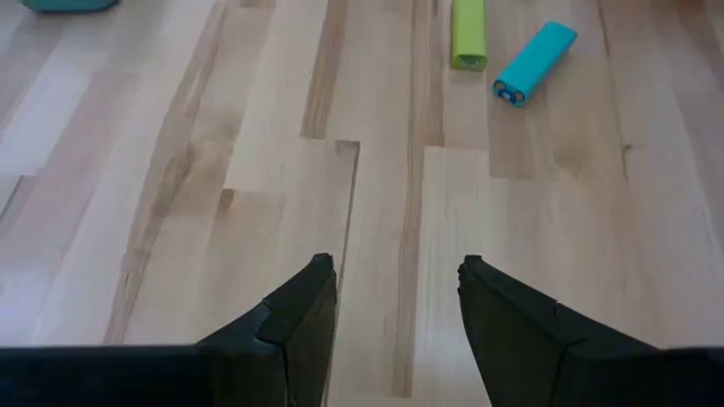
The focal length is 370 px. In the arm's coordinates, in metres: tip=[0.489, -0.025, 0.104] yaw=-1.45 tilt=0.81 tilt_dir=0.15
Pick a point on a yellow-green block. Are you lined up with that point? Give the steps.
Yellow-green block: at (471, 63)
Spot straight below the gripper: (389, 326)
Gap right in the picture: about 0.066 m
Gap up in the picture: about 0.185 m
Picture right, in the arm's axes = (cos(yaw), sin(yaw)) = (cos(-1.45), sin(-1.45)) = (0.121, -0.993)
Picture up, in the arm's axes = (-sin(yaw), cos(yaw)) = (0.993, 0.121)
Move = gap right * picture right + gap up * picture up = 0.066 * (0.121, -0.993) + 0.185 * (0.993, 0.121) = (0.192, -0.043) m
Target = tip + move = (0.489, -0.025) + (0.192, -0.043) = (0.681, -0.068) m
Length of the move = sqrt(0.192^2 + (-0.043)^2) = 0.197 m
Lined up (within 0.02 m)? 0.197 >= 0.02, so no
